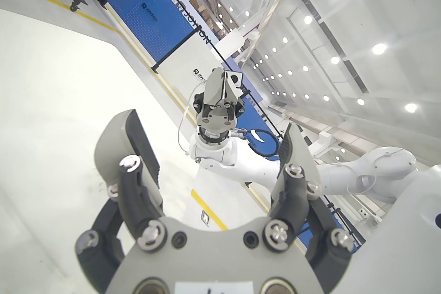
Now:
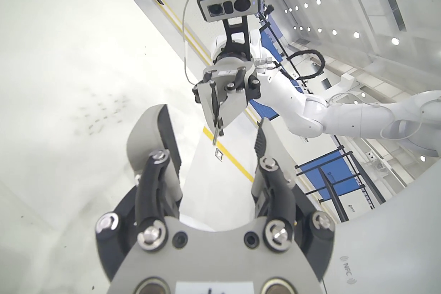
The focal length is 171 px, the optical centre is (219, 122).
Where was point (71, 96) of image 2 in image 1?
[87, 159]
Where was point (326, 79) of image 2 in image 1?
[306, 137]
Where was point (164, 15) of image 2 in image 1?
[158, 83]
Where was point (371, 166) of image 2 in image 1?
[366, 225]
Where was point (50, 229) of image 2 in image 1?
[61, 278]
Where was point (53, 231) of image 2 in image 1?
[63, 280]
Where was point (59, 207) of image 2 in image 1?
[69, 258]
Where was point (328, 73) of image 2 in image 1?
[307, 131]
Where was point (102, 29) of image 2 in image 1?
[114, 103]
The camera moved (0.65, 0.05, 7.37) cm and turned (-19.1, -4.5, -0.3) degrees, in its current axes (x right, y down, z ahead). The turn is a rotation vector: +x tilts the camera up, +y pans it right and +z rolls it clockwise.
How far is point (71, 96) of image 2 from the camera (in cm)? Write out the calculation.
In image 1: (87, 159)
Lens distortion: too large to triangulate
Depth: about 23.6 cm
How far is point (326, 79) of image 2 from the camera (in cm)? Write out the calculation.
In image 1: (306, 137)
Lens distortion: small
With the camera's turn undone = (306, 137) rotated by (19.1, 4.5, 0.3) degrees = (326, 79)
Parallax in x = 326 - 326 = 0 px, too small to triangulate
Depth: about 680.8 cm
